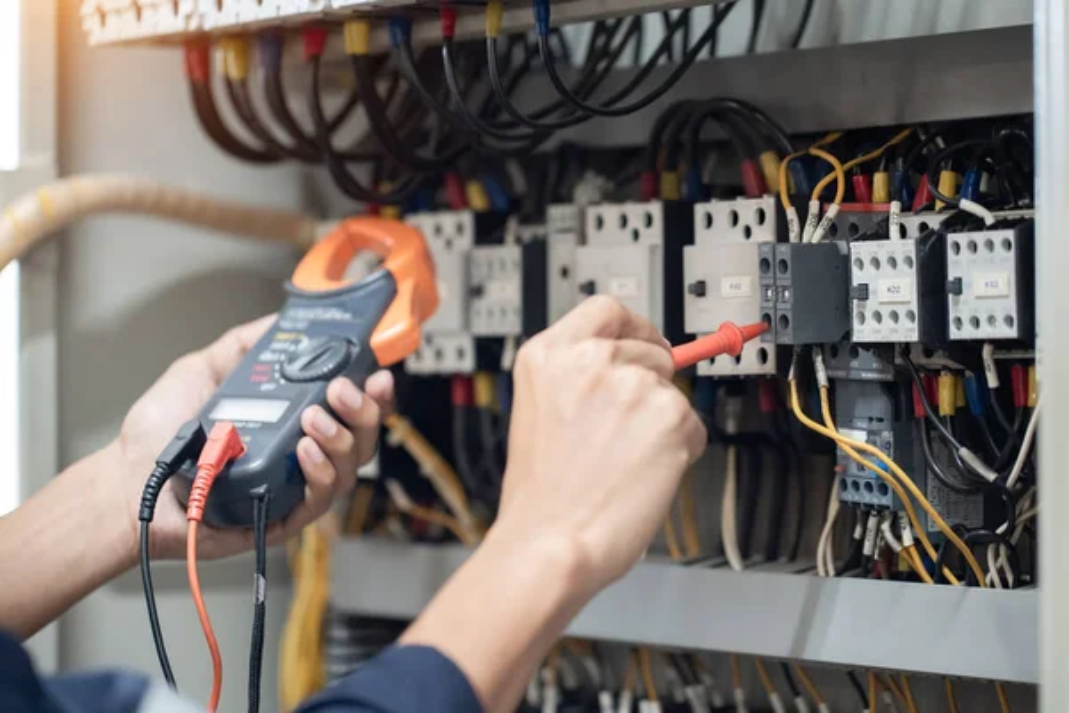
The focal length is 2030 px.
How wide is the clamp multimeter seen at (318, 357) where the fingers would close on it?
Answer: 6.3 centimetres
What's the span of the clamp multimeter seen at (318, 357) along its longest direction?
Answer: 21.1 centimetres
Estimate depth: the yellow wire seen at (905, 483).
Answer: 112.1 centimetres
